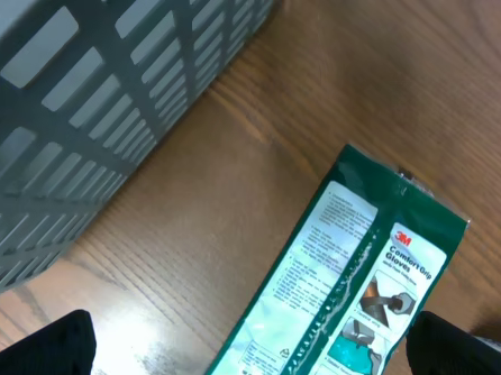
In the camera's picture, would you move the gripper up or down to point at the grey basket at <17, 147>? up
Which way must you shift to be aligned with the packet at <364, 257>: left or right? right
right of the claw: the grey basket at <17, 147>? no
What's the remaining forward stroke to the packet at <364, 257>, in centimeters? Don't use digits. twenty centimetres
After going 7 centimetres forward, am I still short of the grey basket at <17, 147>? no
